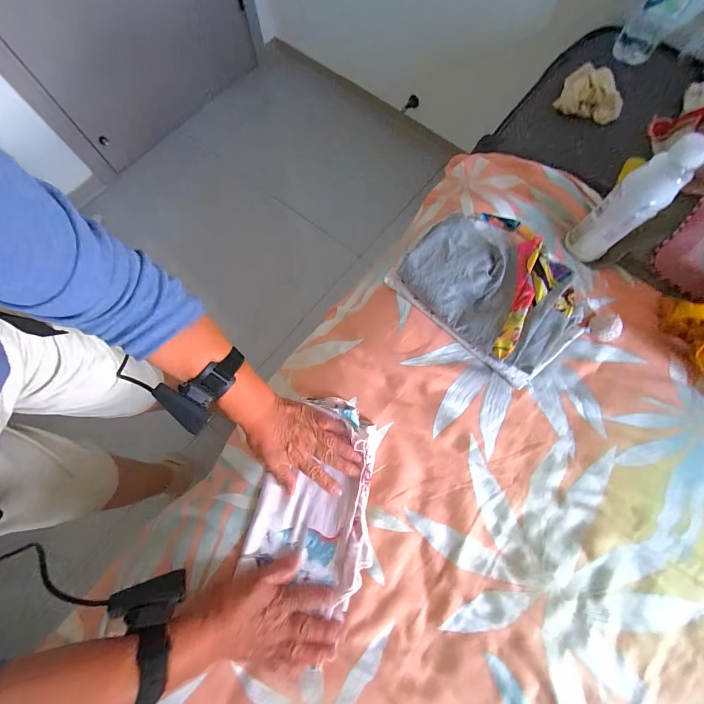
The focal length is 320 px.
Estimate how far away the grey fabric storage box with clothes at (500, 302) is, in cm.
47.2
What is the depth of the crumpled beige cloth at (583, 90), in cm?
65.6
